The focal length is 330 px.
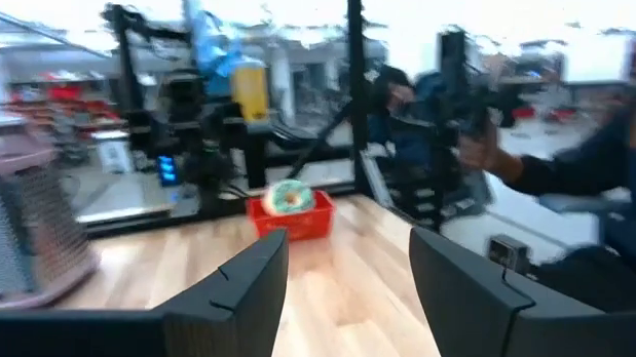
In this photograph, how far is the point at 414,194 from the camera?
869 mm

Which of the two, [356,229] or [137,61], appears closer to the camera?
[356,229]

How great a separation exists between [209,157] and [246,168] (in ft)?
1.403

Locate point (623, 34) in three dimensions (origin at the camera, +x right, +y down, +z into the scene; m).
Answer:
(3.774, -1.786, 4.078)

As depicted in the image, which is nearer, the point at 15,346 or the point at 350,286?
the point at 15,346

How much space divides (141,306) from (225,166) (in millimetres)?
342

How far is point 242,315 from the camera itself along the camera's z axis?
6.1 cm

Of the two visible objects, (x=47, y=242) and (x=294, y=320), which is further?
(x=47, y=242)

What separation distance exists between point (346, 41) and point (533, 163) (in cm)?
54.0

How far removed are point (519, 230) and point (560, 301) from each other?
2.638 m

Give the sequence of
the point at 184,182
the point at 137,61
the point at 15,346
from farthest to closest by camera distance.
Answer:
the point at 137,61
the point at 184,182
the point at 15,346

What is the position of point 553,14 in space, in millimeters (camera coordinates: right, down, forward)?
(3044, -2121, 4263)

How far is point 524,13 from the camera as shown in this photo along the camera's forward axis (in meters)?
4.311

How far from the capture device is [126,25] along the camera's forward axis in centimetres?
100.2

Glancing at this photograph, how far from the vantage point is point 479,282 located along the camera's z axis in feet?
0.225

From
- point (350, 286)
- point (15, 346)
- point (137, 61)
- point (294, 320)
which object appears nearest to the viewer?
point (15, 346)

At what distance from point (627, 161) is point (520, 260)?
542 mm

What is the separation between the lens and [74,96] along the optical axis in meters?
4.545

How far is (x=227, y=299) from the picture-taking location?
6.1 centimetres

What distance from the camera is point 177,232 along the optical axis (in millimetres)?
674

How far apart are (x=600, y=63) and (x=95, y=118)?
22.404ft

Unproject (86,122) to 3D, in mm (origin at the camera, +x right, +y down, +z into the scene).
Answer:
(-3244, -784, 4652)

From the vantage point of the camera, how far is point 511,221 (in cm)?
243.2
